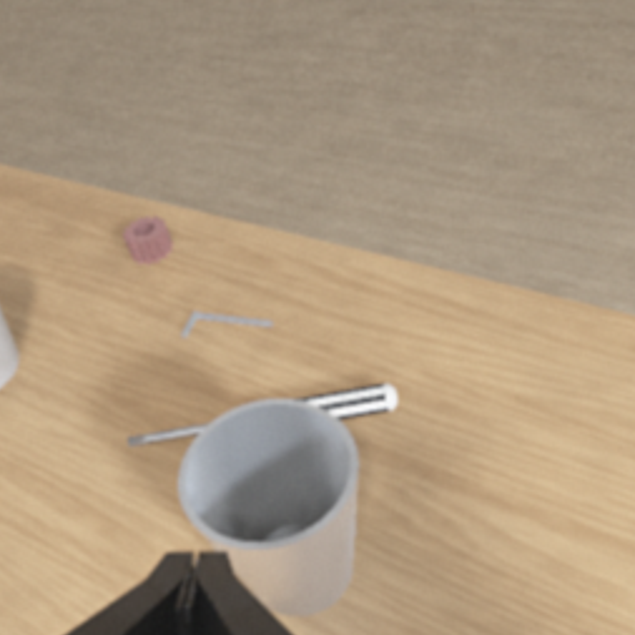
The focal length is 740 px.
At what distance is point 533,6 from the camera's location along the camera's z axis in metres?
2.08

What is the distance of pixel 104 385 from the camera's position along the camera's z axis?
445 mm

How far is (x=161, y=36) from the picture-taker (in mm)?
2373

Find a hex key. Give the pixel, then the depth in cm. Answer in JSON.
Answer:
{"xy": [227, 320], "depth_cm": 46.6}

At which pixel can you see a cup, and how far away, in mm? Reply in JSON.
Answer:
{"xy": [277, 495], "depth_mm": 338}

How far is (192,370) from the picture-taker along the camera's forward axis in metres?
0.44

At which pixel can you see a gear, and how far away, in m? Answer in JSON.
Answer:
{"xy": [149, 239], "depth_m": 0.513}

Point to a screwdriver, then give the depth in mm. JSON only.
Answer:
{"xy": [337, 402], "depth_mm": 389}
